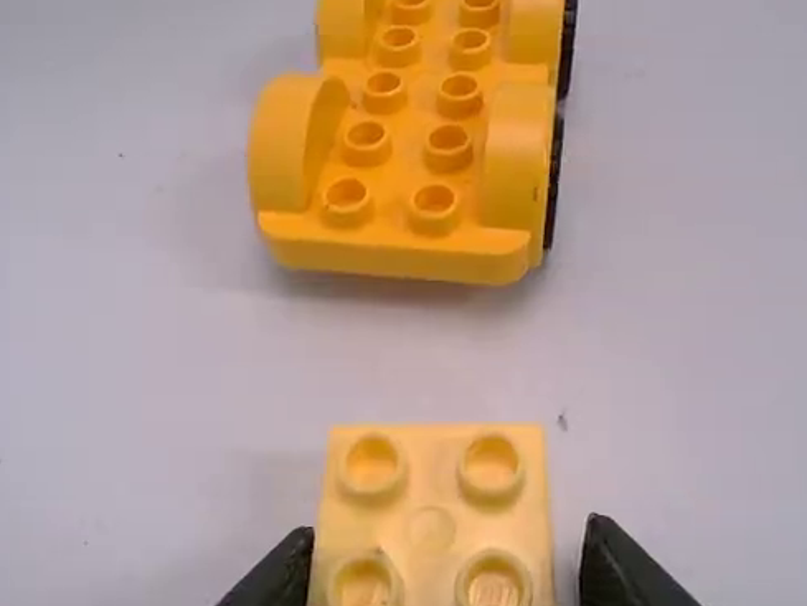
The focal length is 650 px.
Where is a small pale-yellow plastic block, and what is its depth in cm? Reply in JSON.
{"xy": [429, 595], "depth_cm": 7.9}
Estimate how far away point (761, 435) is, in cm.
11.1
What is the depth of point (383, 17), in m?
0.149
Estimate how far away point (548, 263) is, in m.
0.135
